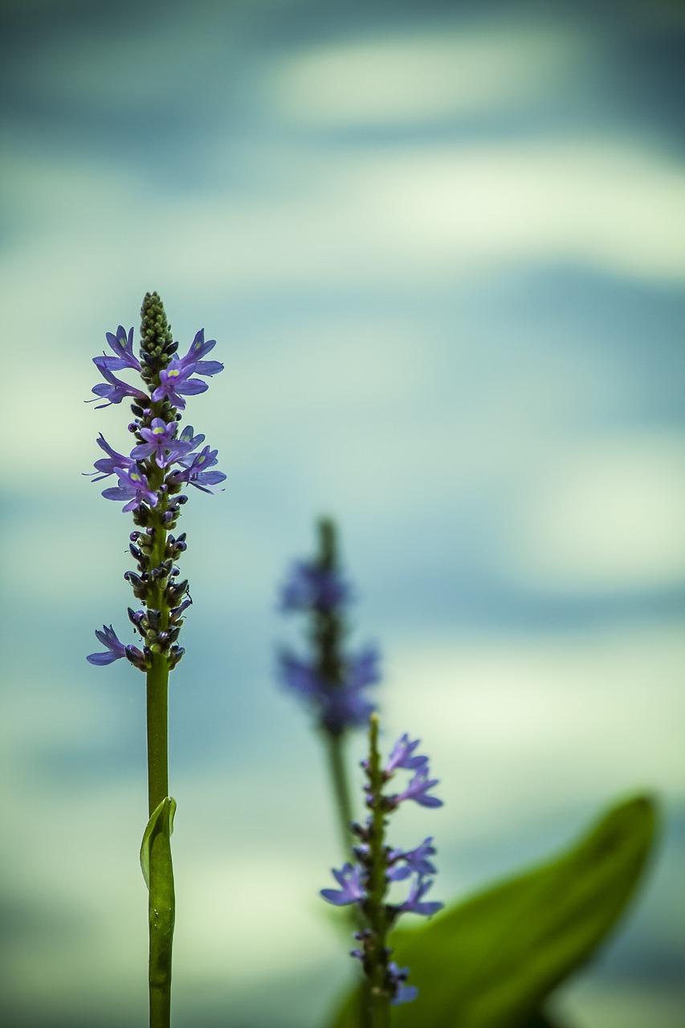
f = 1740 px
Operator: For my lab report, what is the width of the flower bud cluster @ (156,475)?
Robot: 3.3 cm
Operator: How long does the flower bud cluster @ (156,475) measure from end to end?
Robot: 9.6 cm
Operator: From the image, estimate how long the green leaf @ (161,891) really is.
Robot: 4.7 cm
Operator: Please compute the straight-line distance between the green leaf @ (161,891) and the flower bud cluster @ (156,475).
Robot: 10.5 cm
